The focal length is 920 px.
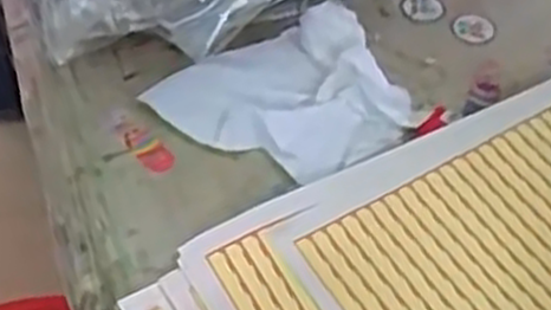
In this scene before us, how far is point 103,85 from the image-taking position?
1.735 ft

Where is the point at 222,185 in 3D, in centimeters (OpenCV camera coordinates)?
(-2.7, 1.6, 48.0)

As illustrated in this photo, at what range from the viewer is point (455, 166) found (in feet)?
1.580

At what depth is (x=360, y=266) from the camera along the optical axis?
0.434 m

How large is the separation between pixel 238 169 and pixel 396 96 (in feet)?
0.323

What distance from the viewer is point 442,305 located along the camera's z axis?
42.8 cm

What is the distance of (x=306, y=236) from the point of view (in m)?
0.444

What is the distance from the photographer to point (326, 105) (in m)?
0.504

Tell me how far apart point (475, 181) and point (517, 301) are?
70 millimetres

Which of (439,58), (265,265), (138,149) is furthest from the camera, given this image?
(439,58)

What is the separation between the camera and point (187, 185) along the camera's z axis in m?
0.480

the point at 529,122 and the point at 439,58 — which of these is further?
the point at 439,58

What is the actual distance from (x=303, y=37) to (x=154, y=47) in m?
0.088

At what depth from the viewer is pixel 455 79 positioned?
0.542 metres

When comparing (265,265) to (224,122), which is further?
(224,122)

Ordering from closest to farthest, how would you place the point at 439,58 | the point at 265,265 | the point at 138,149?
the point at 265,265
the point at 138,149
the point at 439,58

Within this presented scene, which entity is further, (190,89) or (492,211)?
(190,89)

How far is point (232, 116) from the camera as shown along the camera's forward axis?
0.503m

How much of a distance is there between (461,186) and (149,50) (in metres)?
0.201

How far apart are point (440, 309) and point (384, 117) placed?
4.77 inches

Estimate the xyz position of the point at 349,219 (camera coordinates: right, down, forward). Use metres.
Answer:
(0.036, 0.032, 0.453)

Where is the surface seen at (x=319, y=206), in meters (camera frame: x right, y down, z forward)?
(0.022, 0.025, 0.456)

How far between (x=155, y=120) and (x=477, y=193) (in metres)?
0.180
